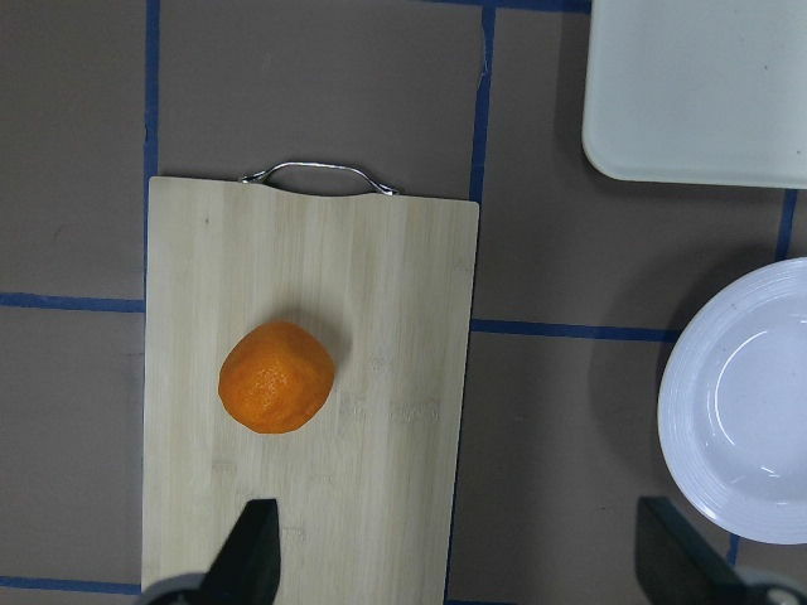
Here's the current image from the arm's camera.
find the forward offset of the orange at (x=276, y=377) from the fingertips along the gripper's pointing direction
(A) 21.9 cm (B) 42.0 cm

(A) 21.9 cm

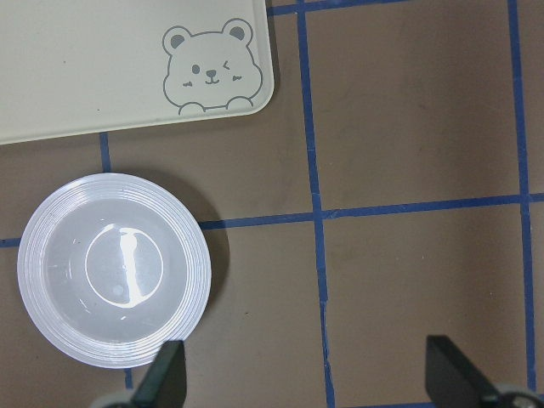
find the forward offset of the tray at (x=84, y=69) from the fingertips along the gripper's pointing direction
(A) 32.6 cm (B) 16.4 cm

(A) 32.6 cm

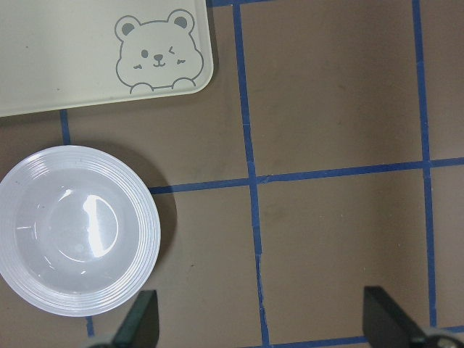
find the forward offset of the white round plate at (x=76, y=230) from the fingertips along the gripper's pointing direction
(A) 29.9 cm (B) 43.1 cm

(A) 29.9 cm

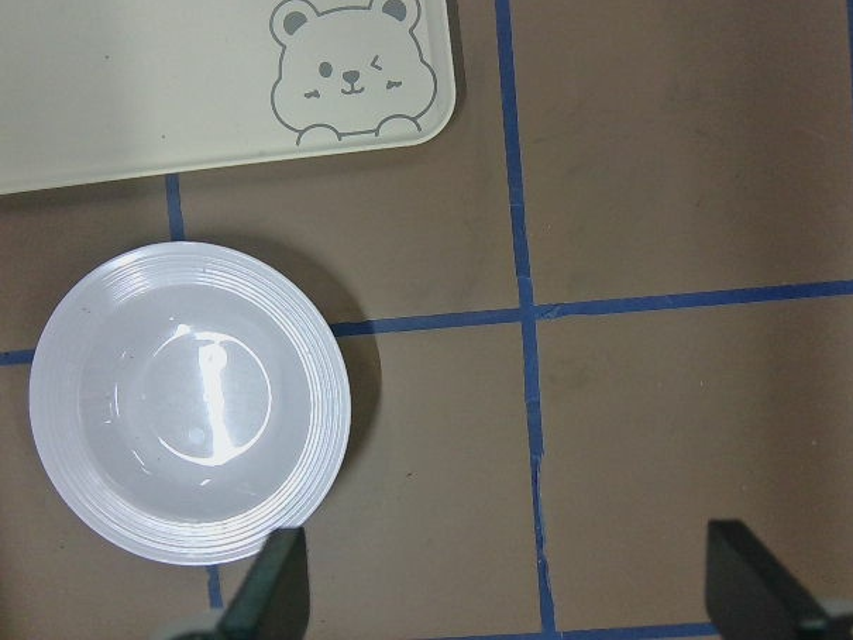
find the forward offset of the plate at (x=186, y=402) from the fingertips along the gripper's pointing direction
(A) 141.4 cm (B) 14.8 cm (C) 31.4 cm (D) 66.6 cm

(C) 31.4 cm

